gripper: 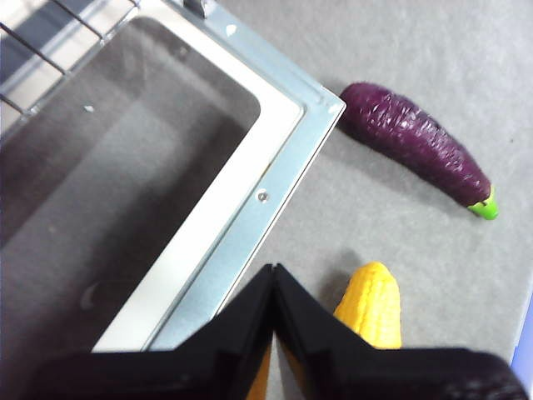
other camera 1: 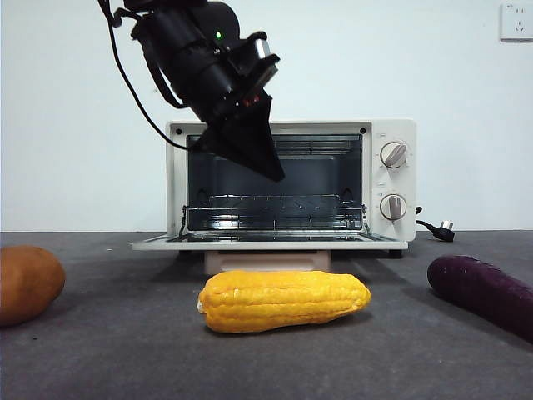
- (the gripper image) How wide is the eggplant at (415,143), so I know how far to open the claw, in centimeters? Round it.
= 4
